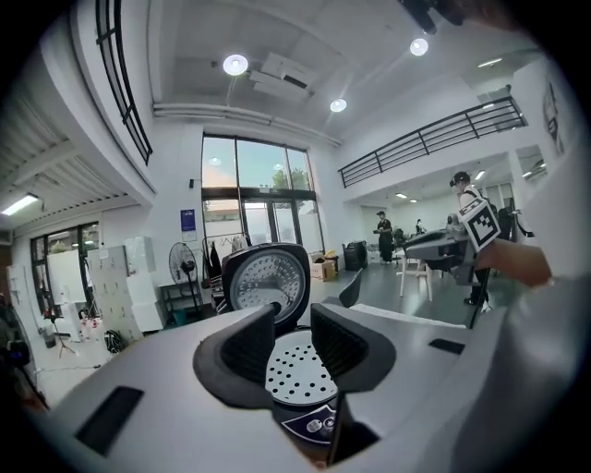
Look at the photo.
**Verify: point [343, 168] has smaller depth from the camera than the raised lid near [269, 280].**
nope

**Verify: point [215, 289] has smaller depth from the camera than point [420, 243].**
nope

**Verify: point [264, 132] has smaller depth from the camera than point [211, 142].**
nope

